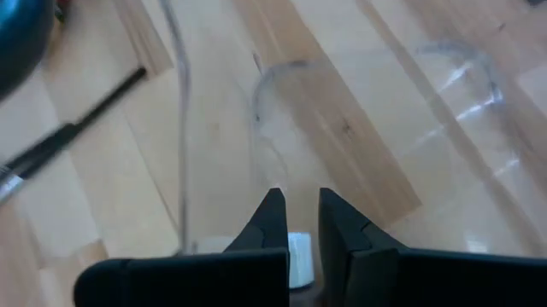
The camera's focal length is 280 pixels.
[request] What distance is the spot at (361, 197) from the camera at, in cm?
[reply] 15.8 cm
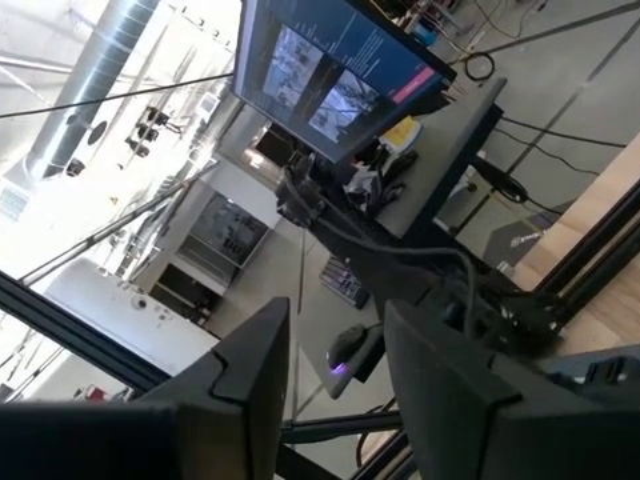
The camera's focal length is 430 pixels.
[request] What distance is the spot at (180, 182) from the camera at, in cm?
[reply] 475.1 cm
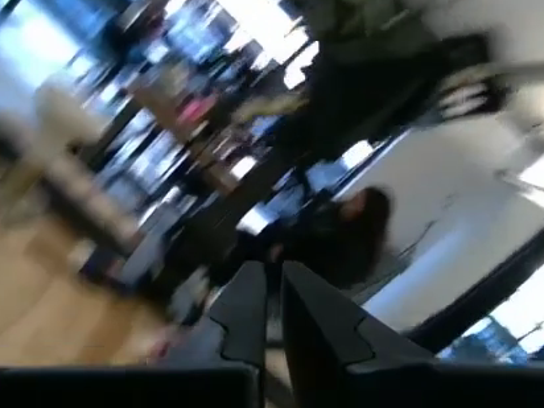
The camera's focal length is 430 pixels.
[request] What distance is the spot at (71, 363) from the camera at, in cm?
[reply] 42.8 cm
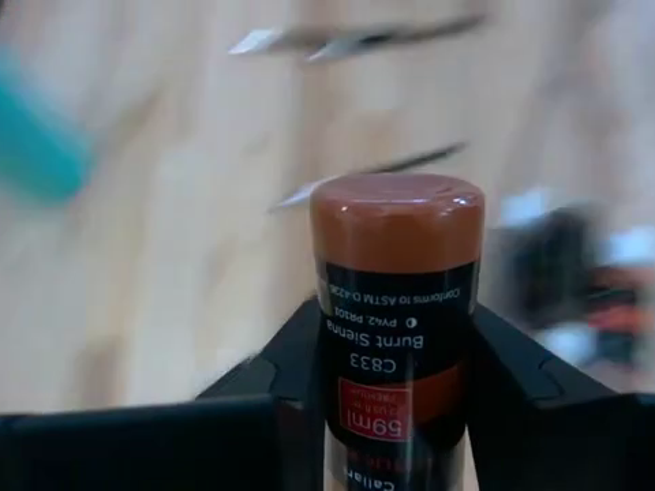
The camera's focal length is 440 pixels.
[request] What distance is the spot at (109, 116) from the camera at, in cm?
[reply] 34.1 cm
